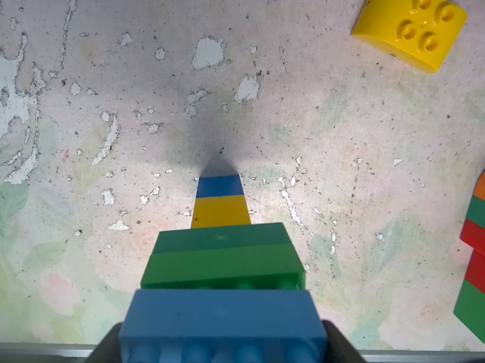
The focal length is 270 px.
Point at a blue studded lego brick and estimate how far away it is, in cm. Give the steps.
Pixel: (224, 185)
Opposite edges: (197, 188), (241, 184)
Span in the image = √((241 - 197)² + (188 - 184)²) = 44 px
True span ≈ 3.1 cm
Depth = focal length × true span / span in the image = 270 × 3.1 / 44 = 19.0 cm
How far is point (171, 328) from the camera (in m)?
0.074
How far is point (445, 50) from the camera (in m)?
0.171
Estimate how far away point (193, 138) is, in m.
0.201
